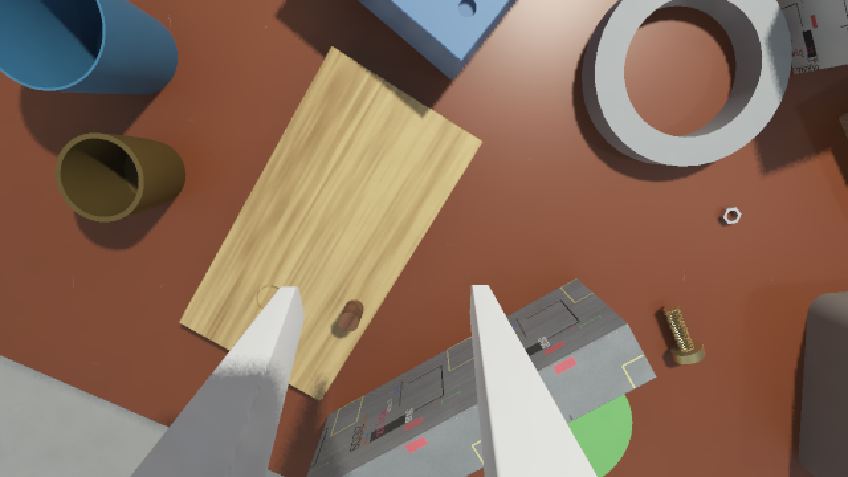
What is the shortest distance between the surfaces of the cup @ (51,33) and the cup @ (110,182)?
2.0 centimetres

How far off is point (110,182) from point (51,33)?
8.2 centimetres

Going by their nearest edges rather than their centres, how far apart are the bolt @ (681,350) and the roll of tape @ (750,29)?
8.8 centimetres

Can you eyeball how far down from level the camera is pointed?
79°

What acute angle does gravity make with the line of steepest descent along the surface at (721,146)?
90°

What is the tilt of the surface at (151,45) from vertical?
5°

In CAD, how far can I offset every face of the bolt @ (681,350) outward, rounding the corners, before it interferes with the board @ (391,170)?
15.5 centimetres

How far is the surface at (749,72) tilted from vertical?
0°

